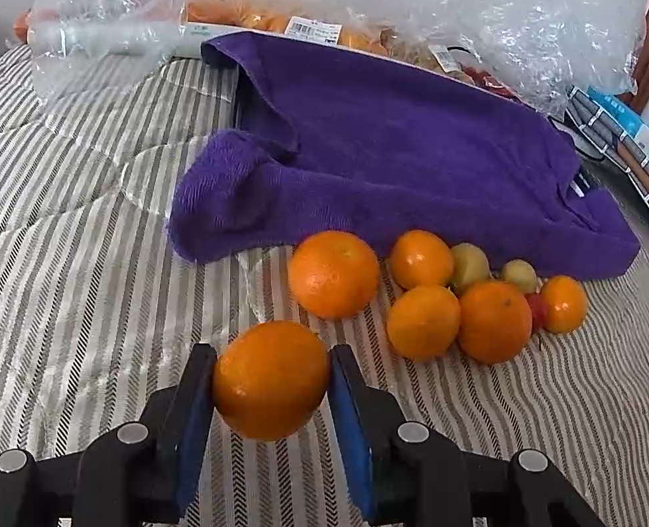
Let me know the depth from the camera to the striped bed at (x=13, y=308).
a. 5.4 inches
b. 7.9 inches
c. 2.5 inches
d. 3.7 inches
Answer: a. 5.4 inches
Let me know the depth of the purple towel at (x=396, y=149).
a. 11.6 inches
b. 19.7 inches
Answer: a. 11.6 inches
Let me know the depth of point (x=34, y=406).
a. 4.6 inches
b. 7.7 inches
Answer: a. 4.6 inches
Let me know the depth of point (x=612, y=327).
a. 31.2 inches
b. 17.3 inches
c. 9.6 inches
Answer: c. 9.6 inches
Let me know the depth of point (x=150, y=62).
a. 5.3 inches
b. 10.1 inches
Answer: b. 10.1 inches
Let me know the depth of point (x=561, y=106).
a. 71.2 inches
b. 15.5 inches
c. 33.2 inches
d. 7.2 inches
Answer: b. 15.5 inches
